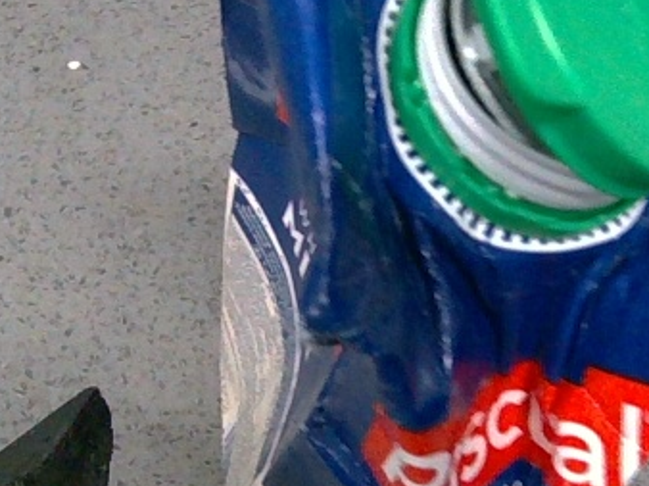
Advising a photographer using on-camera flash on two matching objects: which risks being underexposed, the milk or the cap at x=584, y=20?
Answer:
the milk
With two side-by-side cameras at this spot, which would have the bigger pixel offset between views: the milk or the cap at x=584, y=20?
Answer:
the cap
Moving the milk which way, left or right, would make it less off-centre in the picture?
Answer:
left
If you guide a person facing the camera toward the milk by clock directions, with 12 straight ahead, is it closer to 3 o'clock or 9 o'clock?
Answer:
9 o'clock
